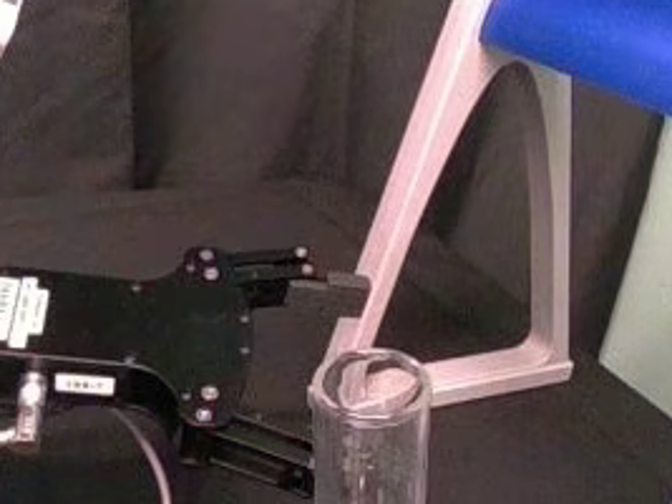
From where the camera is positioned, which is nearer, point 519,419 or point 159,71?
point 519,419

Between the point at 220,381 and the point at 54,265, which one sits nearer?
the point at 220,381

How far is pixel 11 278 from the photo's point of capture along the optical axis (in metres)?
0.362

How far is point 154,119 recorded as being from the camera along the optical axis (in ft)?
2.646

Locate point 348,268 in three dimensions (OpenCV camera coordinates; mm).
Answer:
(9, 12, 722)

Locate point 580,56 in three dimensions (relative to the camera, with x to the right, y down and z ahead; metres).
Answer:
(0.101, -0.081, 0.418)

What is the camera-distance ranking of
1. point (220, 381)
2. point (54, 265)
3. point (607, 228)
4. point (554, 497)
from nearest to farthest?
point (220, 381) → point (554, 497) → point (54, 265) → point (607, 228)

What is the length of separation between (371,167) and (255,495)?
1.535 feet

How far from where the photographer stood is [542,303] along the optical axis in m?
0.586

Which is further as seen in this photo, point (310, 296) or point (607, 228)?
point (607, 228)

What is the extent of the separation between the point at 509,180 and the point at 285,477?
628 millimetres

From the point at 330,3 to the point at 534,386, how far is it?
0.376 metres

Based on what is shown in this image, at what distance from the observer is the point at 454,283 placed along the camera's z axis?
0.708 metres

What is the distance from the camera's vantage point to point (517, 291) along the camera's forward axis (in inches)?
37.34

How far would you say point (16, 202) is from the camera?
2.510 feet

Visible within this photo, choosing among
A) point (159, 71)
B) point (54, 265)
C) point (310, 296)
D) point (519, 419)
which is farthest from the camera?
point (159, 71)

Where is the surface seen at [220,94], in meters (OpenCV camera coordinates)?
(-0.096, -0.129, 0.816)

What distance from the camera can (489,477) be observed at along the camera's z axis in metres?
0.506

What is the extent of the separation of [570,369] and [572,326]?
0.460m

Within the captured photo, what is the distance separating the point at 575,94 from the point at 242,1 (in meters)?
0.323

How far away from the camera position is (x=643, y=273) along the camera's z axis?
102.3 centimetres

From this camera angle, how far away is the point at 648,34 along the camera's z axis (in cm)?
38.9

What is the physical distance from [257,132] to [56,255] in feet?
0.737
